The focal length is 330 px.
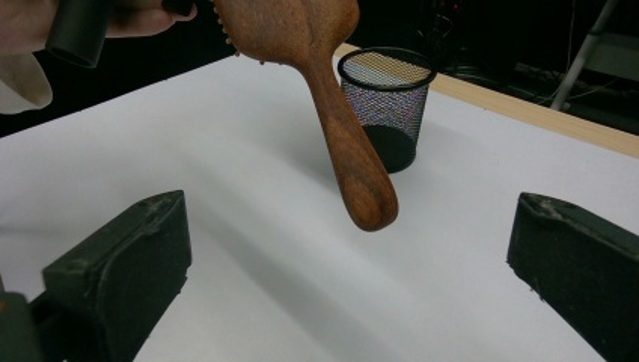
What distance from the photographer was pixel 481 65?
176.9cm

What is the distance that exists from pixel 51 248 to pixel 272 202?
192mm

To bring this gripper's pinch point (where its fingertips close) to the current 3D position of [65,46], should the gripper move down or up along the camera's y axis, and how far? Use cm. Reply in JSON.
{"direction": "up", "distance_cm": 8.0}

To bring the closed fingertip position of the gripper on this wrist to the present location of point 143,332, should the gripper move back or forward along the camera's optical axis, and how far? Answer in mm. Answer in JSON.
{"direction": "back", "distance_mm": 48}

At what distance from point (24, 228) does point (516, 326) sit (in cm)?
41.2

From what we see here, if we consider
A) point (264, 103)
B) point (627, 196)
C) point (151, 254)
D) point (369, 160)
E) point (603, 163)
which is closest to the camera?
point (151, 254)

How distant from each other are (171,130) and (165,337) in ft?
0.86

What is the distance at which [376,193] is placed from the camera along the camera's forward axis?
17.8 cm

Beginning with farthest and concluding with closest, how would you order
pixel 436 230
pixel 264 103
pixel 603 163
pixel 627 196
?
pixel 264 103 → pixel 603 163 → pixel 627 196 → pixel 436 230

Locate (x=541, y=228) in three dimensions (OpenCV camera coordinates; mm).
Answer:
(53, 11, 77)

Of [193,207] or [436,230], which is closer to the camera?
[436,230]

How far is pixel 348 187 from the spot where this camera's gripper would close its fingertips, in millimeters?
69

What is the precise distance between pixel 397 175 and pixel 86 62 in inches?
10.57

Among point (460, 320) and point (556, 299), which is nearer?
point (556, 299)

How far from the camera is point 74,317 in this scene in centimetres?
5.2

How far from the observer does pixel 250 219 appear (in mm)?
299

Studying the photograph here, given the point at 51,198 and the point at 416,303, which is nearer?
the point at 416,303

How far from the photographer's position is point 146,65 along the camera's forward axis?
0.70 metres

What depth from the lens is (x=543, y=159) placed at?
0.35 m

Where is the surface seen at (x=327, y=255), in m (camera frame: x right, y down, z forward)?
(0.008, 0.061, 0.267)

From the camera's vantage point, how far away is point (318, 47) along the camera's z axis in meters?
0.19

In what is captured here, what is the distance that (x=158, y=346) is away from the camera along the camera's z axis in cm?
21.8

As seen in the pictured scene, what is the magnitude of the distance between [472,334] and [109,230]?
0.23 meters

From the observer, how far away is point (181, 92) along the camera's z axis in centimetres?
47.8

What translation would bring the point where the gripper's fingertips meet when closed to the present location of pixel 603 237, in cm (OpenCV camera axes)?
(4.8, 0.3, -4.8)

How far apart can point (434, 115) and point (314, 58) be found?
0.906ft

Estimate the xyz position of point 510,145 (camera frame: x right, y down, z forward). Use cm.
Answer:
(21.6, -4.0, 36.6)
